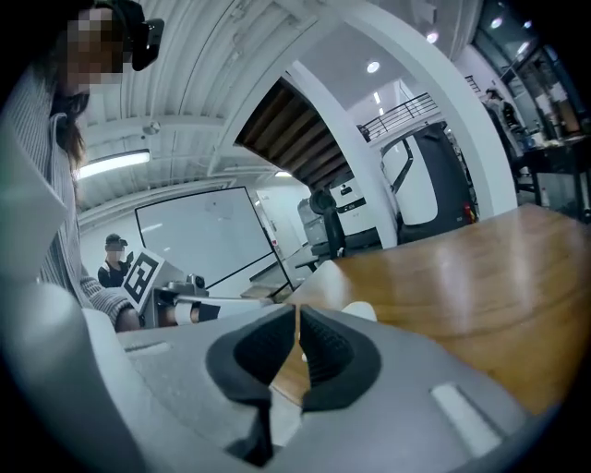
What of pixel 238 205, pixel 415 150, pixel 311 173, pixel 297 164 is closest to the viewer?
pixel 415 150

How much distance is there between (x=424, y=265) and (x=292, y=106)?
2.395m

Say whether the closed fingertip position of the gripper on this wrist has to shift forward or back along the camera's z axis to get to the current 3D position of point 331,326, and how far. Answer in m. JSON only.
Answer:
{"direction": "back", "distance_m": 0.034}

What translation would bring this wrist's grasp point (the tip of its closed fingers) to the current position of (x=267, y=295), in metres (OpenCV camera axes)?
(-0.450, 0.872, 1.918)

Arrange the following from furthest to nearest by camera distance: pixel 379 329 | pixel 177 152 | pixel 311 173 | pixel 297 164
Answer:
pixel 311 173 > pixel 297 164 > pixel 177 152 > pixel 379 329

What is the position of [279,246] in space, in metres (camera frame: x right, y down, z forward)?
(-0.488, 0.307, 3.805)

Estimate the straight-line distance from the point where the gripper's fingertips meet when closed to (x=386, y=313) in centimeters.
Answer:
27.0

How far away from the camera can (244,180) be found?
3.493m

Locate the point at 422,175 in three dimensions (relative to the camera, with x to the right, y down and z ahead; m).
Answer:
(1.076, -0.508, 0.906)

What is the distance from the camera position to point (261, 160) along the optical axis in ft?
9.935

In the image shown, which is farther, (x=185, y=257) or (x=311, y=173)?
(x=311, y=173)

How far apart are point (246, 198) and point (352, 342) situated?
1.724 m

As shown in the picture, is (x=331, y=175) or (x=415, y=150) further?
(x=331, y=175)

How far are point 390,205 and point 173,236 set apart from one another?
251.2 centimetres

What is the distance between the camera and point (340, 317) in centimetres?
8.0

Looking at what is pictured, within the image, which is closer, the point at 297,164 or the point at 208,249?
the point at 208,249

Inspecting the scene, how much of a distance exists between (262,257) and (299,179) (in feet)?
6.772

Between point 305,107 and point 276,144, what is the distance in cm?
81.2

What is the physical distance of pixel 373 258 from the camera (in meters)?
0.532

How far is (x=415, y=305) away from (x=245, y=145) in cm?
283.6

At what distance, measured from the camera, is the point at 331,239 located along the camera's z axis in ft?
2.417

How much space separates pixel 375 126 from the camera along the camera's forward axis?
4.852 metres

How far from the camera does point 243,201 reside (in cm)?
154.8

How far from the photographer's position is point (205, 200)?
125.9 centimetres

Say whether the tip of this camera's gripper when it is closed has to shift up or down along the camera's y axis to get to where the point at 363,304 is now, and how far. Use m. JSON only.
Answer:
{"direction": "down", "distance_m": 0.070}

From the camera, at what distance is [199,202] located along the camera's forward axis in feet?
3.993

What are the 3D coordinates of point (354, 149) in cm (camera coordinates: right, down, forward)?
(51.4, -77.5, 109.3)
